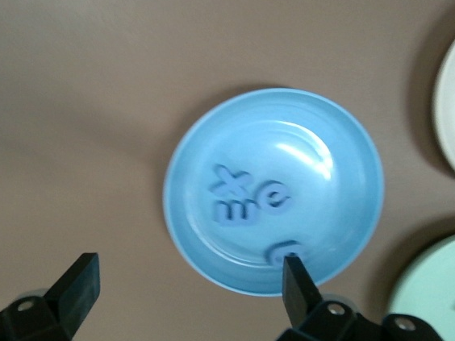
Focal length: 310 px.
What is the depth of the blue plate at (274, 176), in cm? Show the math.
Real size ≈ 19.7 cm
Edge pixels: (166, 220), (380, 161)
Apparent size = √((380 - 166)² + (220 - 161)²) = 222 px
Depth = focal length × real size / apparent size = 310 × 19.7 / 222 = 27.5 cm
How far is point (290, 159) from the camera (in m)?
0.29
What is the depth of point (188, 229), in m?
0.29
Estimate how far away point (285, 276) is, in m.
0.14
